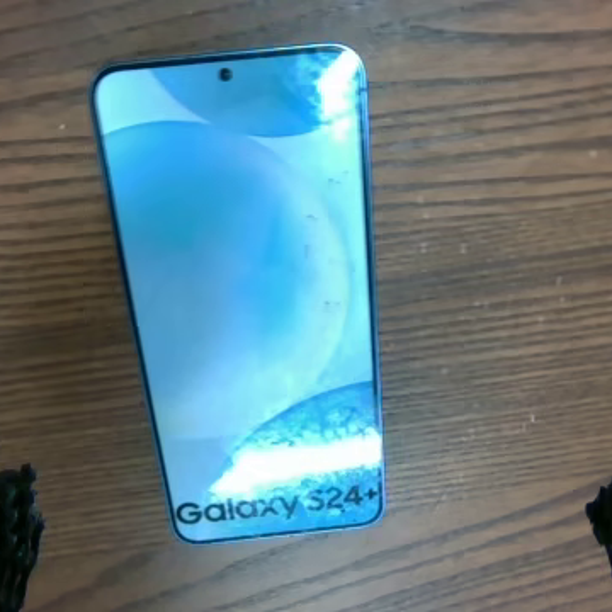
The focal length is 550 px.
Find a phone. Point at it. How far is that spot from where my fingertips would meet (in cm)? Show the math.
Where the fingertips would meet: pixel (296, 502), depth: about 9.5 cm
Phone: pixel (235, 128), depth: about 15.2 cm
Forward = object depth - fingertip depth = 15.2 - 9.5 = 5.7 cm
Right of the fingertips: about -1.8 cm
Down from the fingertips: about -8.3 cm
Distance = sqrt(forward^2 + right^2 + down^2) = sqrt(5.7^2 + (-1.8)^2 + (-8.3)^2) = 10.2 cm
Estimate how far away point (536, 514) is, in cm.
21.2
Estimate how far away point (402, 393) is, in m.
0.191
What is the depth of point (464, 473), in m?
0.204
